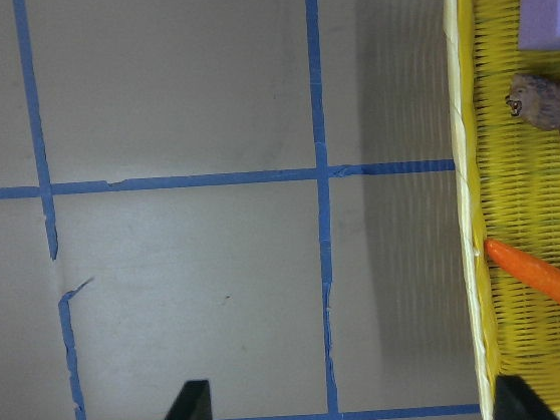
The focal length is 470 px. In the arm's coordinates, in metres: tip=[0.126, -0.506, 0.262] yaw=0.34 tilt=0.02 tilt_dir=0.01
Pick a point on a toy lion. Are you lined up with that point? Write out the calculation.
Toy lion: at (550, 104)
Spot straight below the gripper: (324, 253)
Gap right in the picture ≈ 0.176 m
Gap up in the picture ≈ 0.121 m
Picture right, in the arm's axes = (cos(yaw), sin(yaw)) = (cos(0.34), sin(0.34)) = (0.943, 0.333)
Picture up, in the arm's axes = (-sin(yaw), cos(yaw)) = (-0.333, 0.943)
Move = gap right · picture right + gap up · picture up = 0.176 · (0.943, 0.333) + 0.121 · (-0.333, 0.943) = (0.126, 0.173) m
Goal = tip + move = (0.126, -0.506) + (0.126, 0.173) = (0.252, -0.333) m
Distance to move = √(0.126² + 0.173²) = 0.214 m
Lined up (within 0.02 m)? 0.214 ≥ 0.02, so no
